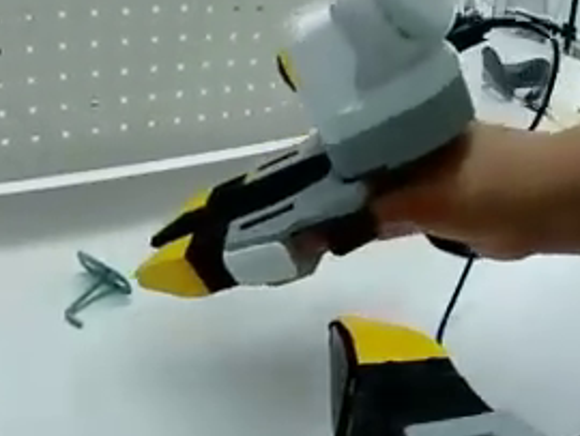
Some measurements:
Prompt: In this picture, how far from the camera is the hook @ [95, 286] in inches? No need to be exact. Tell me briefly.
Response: I'd say 11 inches.

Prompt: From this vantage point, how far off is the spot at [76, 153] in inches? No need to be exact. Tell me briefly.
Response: I'd estimate 14 inches.

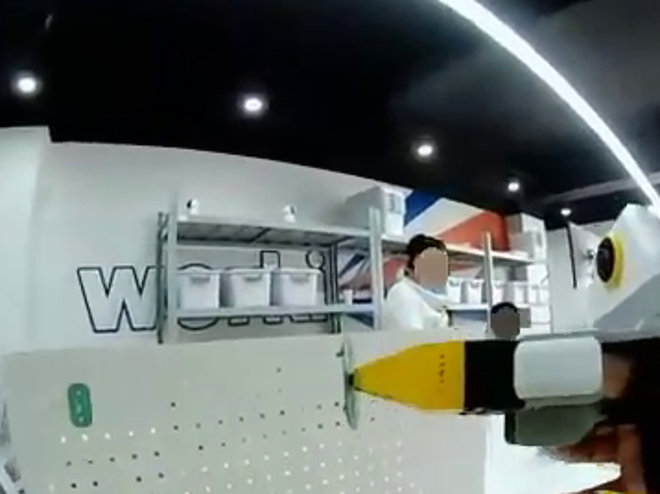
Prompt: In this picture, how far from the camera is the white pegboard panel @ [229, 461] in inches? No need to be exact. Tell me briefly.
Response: I'd say 15 inches.

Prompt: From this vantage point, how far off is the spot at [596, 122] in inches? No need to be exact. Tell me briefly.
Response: I'd estimate 94 inches.

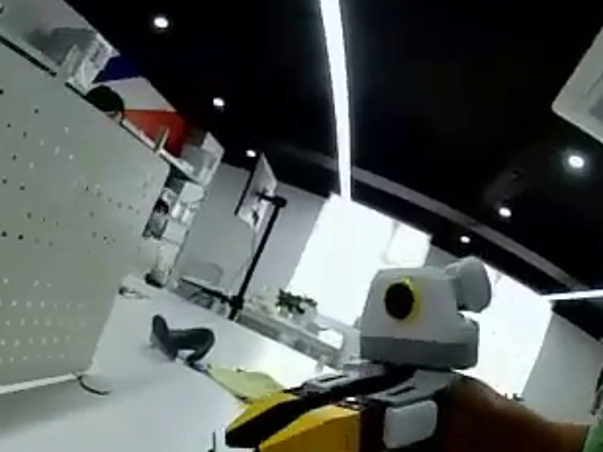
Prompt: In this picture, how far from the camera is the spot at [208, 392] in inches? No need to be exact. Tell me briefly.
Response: I'd say 31 inches.

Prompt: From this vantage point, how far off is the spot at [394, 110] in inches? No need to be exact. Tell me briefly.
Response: I'd estimate 147 inches.

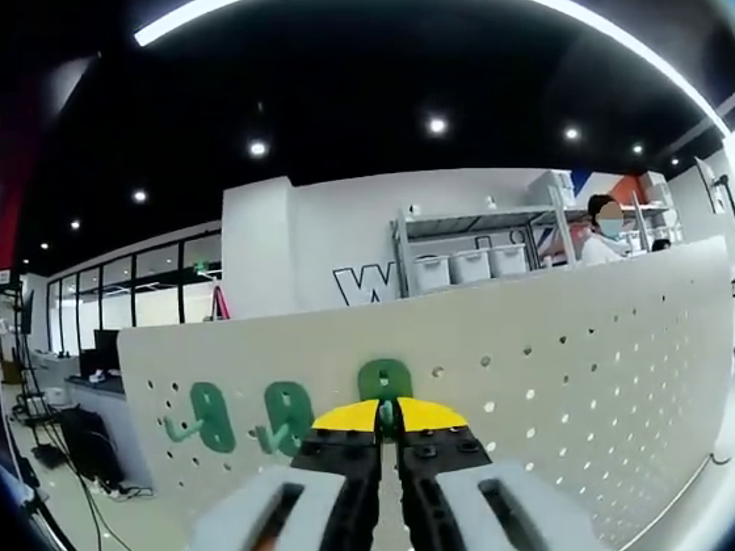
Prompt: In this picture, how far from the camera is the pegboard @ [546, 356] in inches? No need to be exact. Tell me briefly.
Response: I'd say 5 inches.

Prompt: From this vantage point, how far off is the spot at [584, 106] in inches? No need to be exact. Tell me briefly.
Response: I'd estimate 76 inches.

